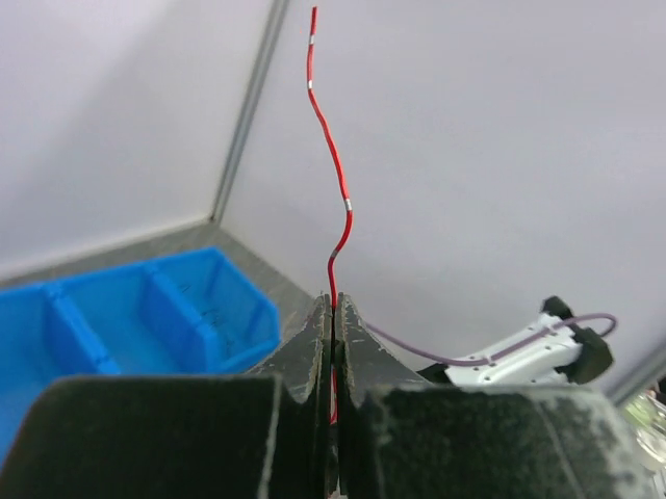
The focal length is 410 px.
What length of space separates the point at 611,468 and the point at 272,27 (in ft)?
3.429

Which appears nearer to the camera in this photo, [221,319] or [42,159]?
[42,159]

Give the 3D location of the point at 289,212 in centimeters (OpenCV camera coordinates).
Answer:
(-12.7, -9.7, 104.2)

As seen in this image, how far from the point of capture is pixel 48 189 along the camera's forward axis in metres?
0.718

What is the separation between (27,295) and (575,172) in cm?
90.6

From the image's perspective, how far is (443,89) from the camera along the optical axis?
2.596 feet

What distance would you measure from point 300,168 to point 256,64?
26.3 centimetres

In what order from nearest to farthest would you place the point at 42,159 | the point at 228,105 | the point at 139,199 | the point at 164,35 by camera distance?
the point at 42,159
the point at 164,35
the point at 139,199
the point at 228,105

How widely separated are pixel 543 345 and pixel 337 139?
0.611 meters

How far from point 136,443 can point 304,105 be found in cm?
98.1

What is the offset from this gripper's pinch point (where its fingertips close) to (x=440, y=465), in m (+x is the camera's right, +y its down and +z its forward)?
(0.011, -0.001, -0.115)

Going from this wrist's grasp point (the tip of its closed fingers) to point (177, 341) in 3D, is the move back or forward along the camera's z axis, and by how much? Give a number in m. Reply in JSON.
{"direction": "forward", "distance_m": 0.537}

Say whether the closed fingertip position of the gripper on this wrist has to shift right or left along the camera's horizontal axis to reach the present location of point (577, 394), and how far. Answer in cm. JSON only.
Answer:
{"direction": "right", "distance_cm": 2.2}

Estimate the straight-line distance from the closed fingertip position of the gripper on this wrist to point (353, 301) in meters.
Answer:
0.877

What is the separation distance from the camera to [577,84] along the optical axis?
0.688 metres

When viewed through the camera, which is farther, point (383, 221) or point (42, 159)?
point (383, 221)

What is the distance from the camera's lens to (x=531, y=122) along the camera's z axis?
2.415ft

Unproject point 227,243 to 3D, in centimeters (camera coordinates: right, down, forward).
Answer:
(-29.3, -1.8, 106.7)

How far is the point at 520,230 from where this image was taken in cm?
79.3

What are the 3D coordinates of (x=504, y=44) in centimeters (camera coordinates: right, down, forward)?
(29.5, -37.0, 72.3)

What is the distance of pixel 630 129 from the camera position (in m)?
0.670

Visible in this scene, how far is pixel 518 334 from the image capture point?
556 mm

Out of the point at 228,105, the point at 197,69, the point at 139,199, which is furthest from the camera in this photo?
the point at 228,105

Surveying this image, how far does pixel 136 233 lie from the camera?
94.6cm

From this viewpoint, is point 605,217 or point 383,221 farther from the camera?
point 383,221

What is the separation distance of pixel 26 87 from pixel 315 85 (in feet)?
1.754

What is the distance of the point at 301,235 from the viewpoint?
1044 mm
